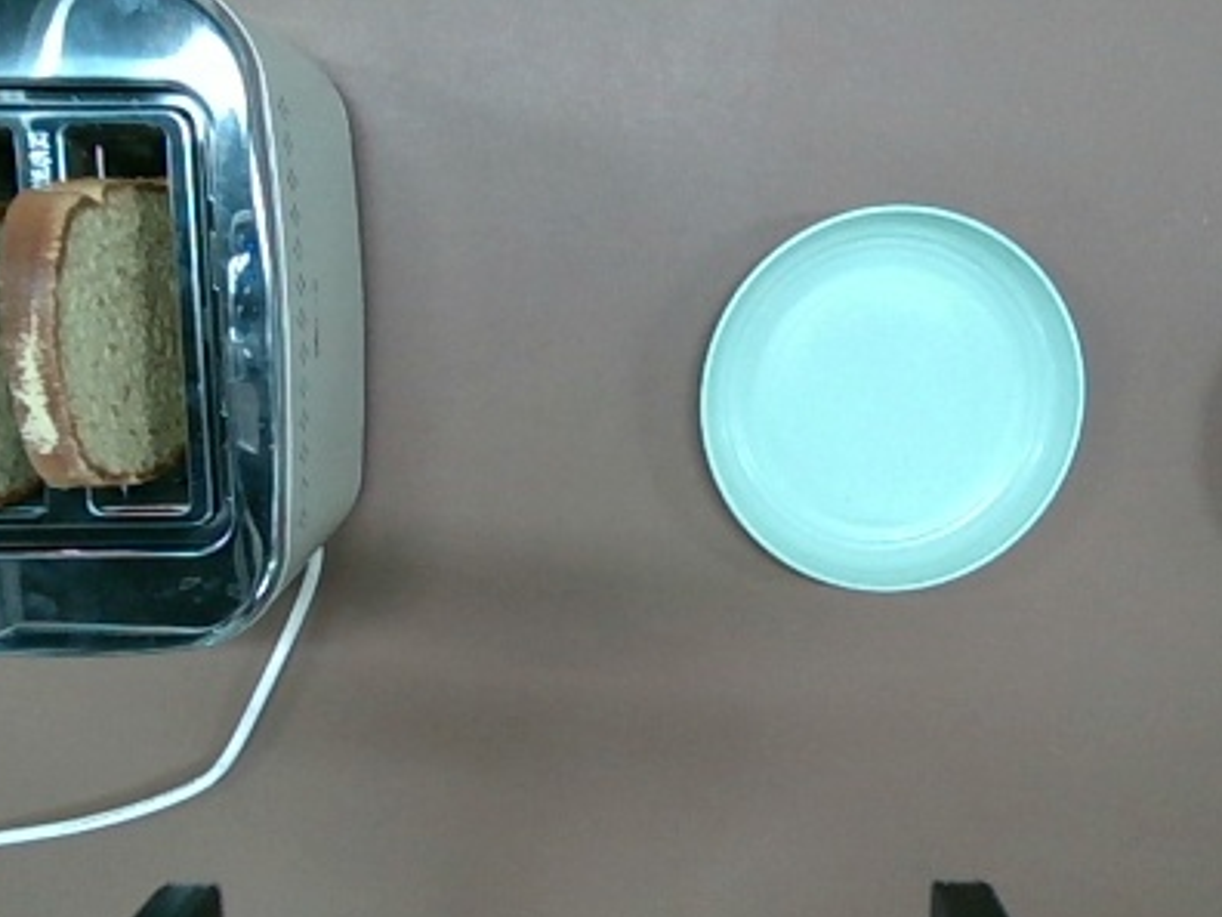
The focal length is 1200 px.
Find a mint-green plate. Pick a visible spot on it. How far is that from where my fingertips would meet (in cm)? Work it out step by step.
Where the fingertips would meet: at (582, 907), depth: about 16.4 cm
Mint-green plate: at (890, 372), depth: about 62.5 cm
Ahead = object depth - fingertip depth = 62.5 - 16.4 = 46.1 cm
Right of the fingertips: about 13.2 cm
Down from the fingertips: about -10.6 cm
Total distance = sqrt(ahead^2 + right^2 + down^2) = sqrt(46.1^2 + 13.2^2 + (-10.6)^2) = 49.1 cm
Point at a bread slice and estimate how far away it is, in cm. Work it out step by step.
Location: (87, 301)
Edge pixels: (81, 180), (101, 482)
Size in the image = sqrt((101 - 81)^2 + (482 - 180)^2) = 303 px
Actual size: about 10.1 cm
Depth = focal length * actual size / size in the image = 1200 * 10.1 / 303 = 40.0 cm
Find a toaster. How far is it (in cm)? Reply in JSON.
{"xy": [1, 72], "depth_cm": 40.4}
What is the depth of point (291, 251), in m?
0.446
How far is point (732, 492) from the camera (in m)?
0.611
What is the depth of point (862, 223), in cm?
60.2
